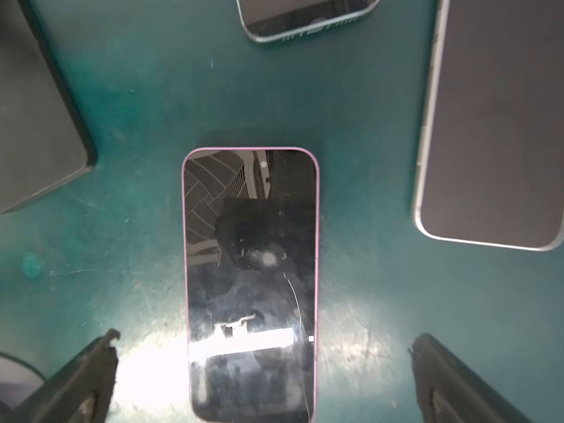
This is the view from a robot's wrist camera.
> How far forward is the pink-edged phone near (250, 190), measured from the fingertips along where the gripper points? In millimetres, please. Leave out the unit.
79
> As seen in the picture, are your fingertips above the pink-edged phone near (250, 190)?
no
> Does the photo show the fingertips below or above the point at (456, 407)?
above
